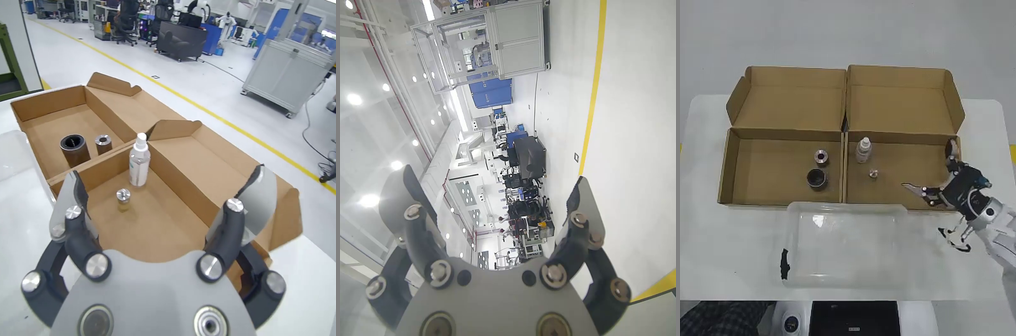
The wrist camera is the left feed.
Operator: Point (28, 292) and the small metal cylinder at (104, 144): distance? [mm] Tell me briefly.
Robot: Around 328 mm.
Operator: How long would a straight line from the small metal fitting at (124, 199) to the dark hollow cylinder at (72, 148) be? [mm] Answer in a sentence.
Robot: I get 145 mm.
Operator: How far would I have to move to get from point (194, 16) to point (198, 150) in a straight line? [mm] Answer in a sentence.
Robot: It comes to 4211 mm.
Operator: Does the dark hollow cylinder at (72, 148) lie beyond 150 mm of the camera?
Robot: yes
